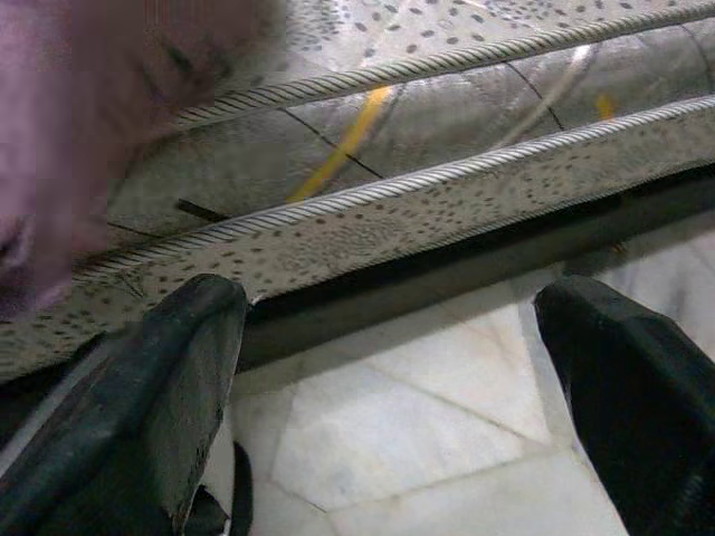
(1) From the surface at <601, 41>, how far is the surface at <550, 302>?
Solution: About 284 millimetres.
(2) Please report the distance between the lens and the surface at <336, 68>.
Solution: About 250 millimetres.
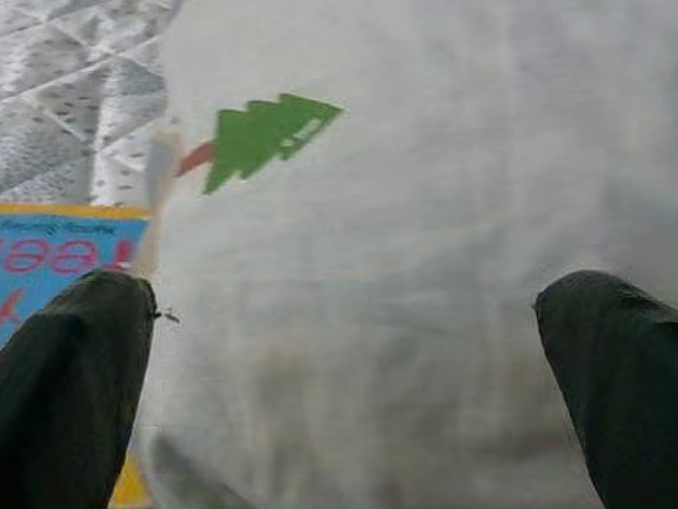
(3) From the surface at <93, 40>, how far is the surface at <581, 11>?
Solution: About 450 millimetres.
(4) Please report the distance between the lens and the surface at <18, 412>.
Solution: About 59 millimetres.
